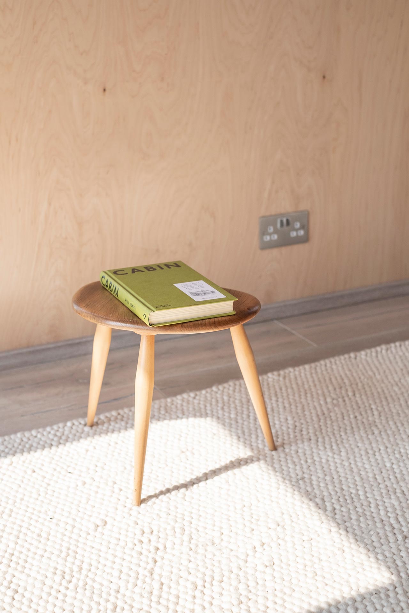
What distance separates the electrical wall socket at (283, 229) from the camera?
2.815 metres
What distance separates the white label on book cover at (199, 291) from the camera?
1.921 metres
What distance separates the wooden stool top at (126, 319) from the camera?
1.851 metres
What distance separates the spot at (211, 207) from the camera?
2.685 metres
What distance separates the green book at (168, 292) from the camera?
1.908 metres
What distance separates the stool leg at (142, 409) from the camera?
1.853 metres
